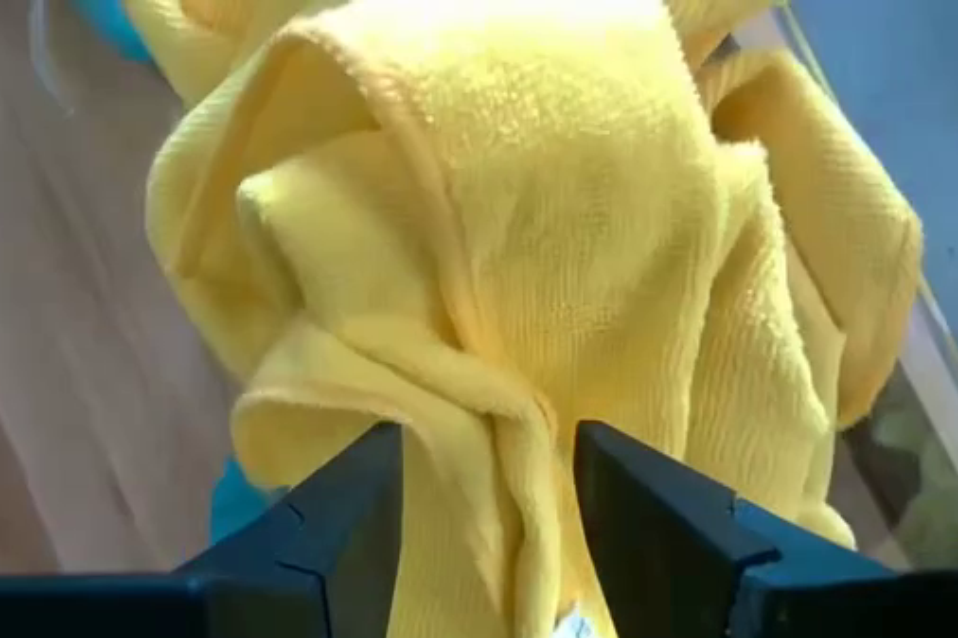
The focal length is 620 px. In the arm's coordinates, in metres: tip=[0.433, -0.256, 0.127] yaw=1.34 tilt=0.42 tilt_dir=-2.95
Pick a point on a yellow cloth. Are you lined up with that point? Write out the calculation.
Yellow cloth: pixel (485, 341)
Going straight down, the gripper lands at: (504, 441)
Gap right in the image ~ -0.003 m
Gap up in the image ~ 0.019 m
Image right, in the arm's axes = (cos(yaw), sin(yaw)) = (cos(1.34), sin(1.34)) = (0.229, 0.973)
Image up, in the arm's axes = (-sin(yaw), cos(yaw)) = (-0.973, 0.229)
Move = gap right * image right + gap up * image up = -0.003 * (0.229, 0.973) + 0.019 * (-0.973, 0.229) = (-0.019, 0.001) m
New position = tip + move = (0.433, -0.256) + (-0.019, 0.001) = (0.414, -0.255) m
Length of the move = sqrt((-0.019)**2 + 0.001**2) = 0.019 m
Lined up (within 0.02 m)? 0.019 < 0.02, so yes
